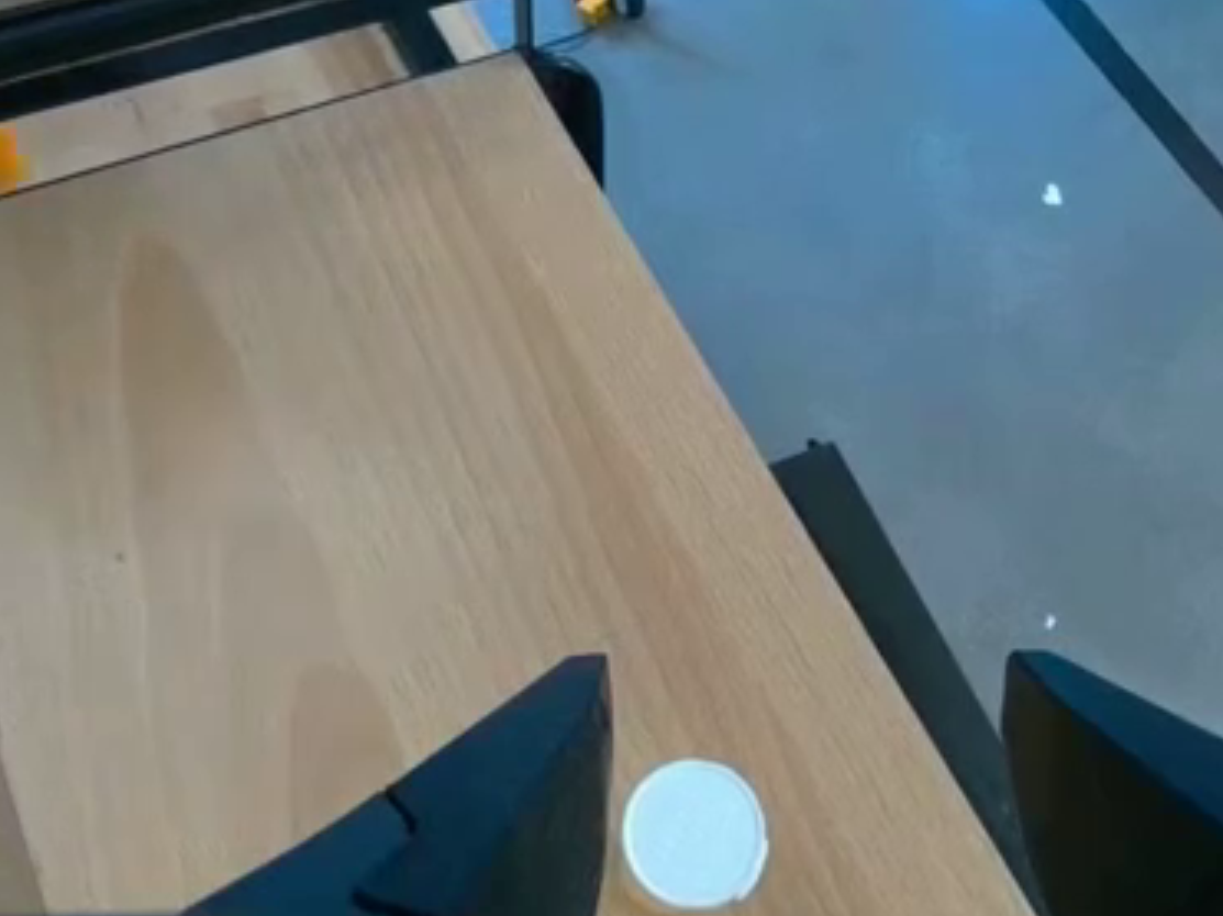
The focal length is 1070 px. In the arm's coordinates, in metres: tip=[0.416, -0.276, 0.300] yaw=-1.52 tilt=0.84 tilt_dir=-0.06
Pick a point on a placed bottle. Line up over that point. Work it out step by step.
Placed bottle: pixel (700, 835)
Spot straight below the gripper: (719, 849)
Gap right in the image ≈ -0.004 m
Gap up in the image ≈ 0.002 m
Image right, in the arm's axes = (cos(yaw), sin(yaw)) = (cos(-1.52), sin(-1.52)) = (0.051, -0.999)
Image up, in the arm's axes = (-sin(yaw), cos(yaw)) = (0.999, 0.051)
Move = gap right · image right + gap up · image up = -0.004 · (0.051, -0.999) + 0.002 · (0.999, 0.051) = (0.002, 0.004) m
Target = tip + move = (0.416, -0.276) + (0.002, 0.004) = (0.418, -0.272) m
Distance to move = √(0.002² + 0.004²) = 0.004 m
Lined up before the move (within 0.02 m)? 0.004 < 0.02, so yes
